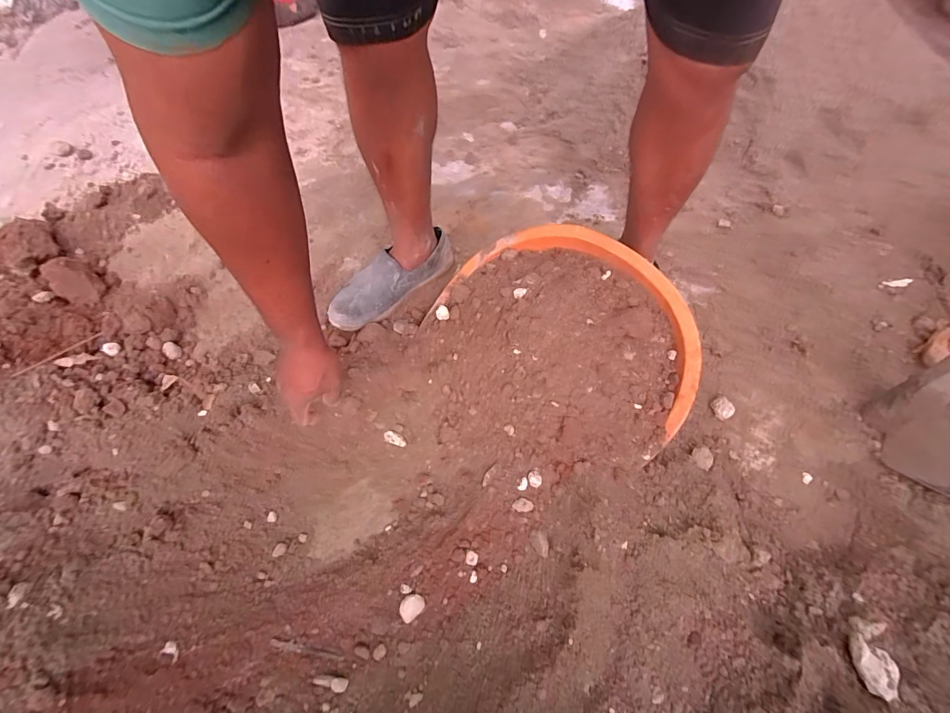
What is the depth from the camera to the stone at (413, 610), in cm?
52.6
